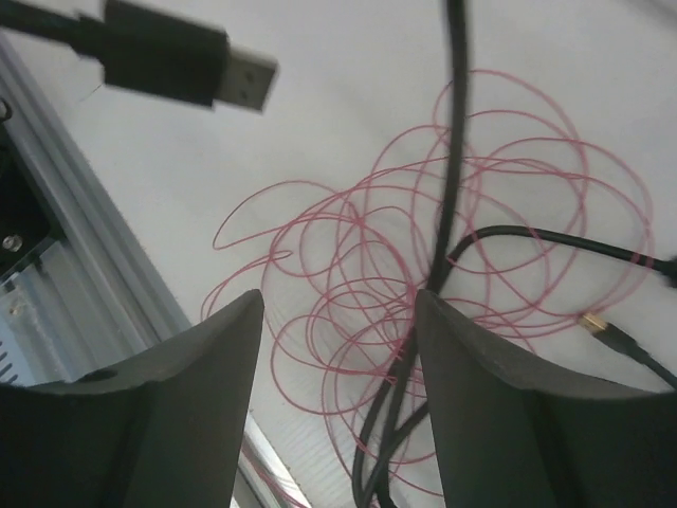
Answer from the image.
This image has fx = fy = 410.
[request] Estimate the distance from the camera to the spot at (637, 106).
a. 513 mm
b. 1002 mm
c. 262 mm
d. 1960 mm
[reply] c. 262 mm
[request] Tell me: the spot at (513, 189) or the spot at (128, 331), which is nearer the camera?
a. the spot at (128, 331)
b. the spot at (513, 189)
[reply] b. the spot at (513, 189)
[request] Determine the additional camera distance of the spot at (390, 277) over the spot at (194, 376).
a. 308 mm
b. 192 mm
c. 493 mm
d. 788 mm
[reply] b. 192 mm
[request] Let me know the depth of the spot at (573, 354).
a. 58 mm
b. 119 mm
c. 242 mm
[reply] c. 242 mm
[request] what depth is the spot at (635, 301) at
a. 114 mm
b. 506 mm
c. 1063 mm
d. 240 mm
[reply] d. 240 mm
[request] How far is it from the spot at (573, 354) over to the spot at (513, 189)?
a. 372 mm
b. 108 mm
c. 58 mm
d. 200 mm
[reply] b. 108 mm
